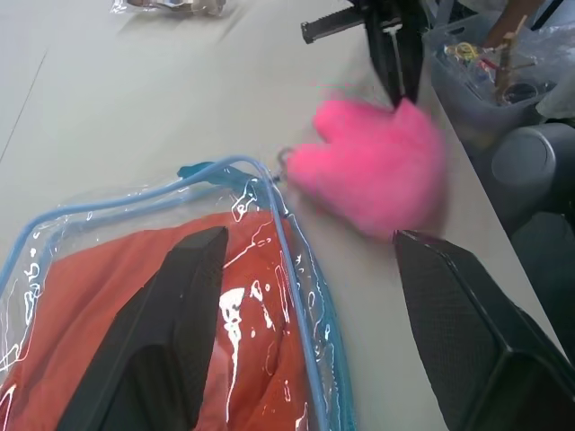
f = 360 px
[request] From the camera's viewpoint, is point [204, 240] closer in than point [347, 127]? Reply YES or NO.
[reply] YES
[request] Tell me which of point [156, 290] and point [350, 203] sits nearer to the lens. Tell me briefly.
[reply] Looking at point [156, 290] and point [350, 203], what sits nearer the lens is point [156, 290].
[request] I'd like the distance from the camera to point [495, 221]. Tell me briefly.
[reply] Relative to the camera, point [495, 221] sits at a depth of 24.0 cm.
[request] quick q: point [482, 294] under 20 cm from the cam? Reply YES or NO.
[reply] YES
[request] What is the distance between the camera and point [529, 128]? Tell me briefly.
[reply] Point [529, 128] sits 36.6 cm from the camera.
